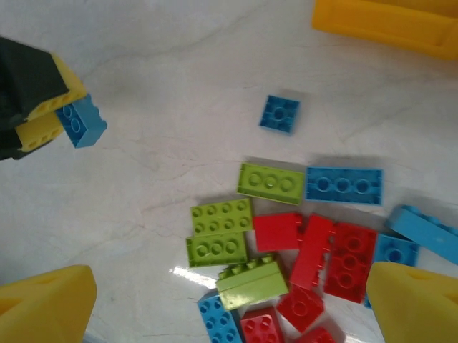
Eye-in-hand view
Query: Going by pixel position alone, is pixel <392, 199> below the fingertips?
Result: No.
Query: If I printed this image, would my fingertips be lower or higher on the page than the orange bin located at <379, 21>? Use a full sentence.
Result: The fingertips are lower in the image.
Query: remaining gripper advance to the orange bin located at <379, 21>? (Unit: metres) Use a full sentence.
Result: Along where the gripper points, the separation between its tips and the orange bin located at <379, 21> is 0.194 m.
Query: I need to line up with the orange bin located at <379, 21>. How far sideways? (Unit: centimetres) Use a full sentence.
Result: The lateral shift required before the jaws line up with the orange bin located at <379, 21> is 12.4 cm right.
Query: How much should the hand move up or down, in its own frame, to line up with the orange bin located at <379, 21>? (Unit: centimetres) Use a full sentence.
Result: For the arm to point straight at the orange bin located at <379, 21>, its up/down shift in the tool frame is 8.3 cm up.
